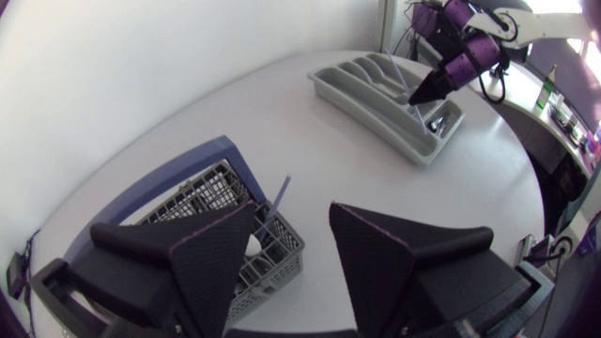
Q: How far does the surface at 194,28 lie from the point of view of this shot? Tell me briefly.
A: I'd say 46.7 cm.
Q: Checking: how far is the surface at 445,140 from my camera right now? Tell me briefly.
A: Looks like 36.8 cm.
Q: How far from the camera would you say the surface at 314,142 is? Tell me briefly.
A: About 43.3 cm from the camera.
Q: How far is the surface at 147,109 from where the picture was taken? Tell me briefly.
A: Estimated at 49.5 cm.
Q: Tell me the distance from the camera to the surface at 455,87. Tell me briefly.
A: Somewhere near 25.9 cm.
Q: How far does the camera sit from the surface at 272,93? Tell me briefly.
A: I'd estimate 56.8 cm.
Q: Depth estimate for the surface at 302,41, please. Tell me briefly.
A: The surface at 302,41 sits about 75.6 cm away.
